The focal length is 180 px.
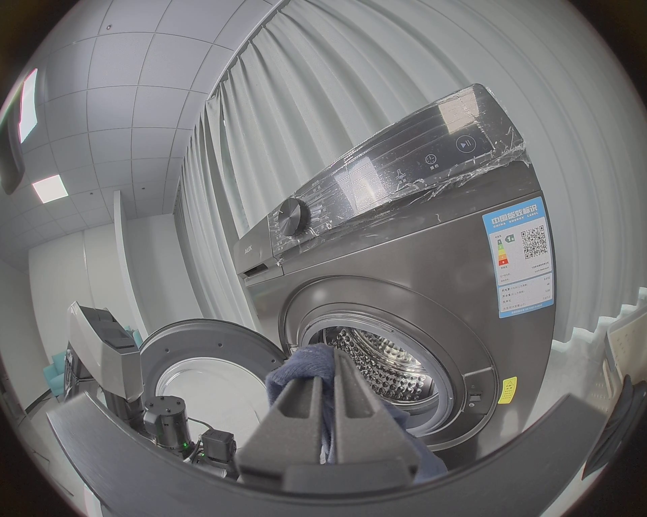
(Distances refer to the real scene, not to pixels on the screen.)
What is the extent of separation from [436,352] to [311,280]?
216 millimetres

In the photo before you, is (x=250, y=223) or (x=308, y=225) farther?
(x=250, y=223)

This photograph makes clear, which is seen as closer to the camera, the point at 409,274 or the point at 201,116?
the point at 409,274

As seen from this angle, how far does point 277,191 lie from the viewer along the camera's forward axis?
105.2cm

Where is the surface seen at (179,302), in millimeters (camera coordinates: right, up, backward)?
(-3051, -964, -3002)

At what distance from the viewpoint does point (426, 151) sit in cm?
14.1

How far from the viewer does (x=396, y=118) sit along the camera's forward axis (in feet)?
1.927

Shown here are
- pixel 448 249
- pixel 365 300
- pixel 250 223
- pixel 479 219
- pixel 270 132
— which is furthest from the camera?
pixel 250 223

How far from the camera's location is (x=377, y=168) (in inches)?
7.01

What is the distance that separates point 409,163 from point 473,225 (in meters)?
0.088

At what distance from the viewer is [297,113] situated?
2.918 ft

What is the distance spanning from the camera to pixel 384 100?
1.924 feet

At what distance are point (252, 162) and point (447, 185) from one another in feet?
4.331

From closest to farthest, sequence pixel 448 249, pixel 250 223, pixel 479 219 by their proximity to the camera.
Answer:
pixel 479 219, pixel 448 249, pixel 250 223

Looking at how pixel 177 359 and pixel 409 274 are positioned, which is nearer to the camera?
pixel 409 274

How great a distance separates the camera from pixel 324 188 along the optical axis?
0.231 m

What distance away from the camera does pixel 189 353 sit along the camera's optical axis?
0.299 meters

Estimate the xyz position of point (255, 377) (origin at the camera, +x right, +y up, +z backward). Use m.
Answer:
(-0.161, -0.286, -0.350)

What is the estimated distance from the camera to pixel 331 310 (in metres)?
0.293

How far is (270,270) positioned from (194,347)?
251 millimetres

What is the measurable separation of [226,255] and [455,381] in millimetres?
1575

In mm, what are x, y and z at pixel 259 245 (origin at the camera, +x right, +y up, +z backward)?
(-134, 25, -355)

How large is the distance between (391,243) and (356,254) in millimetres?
48
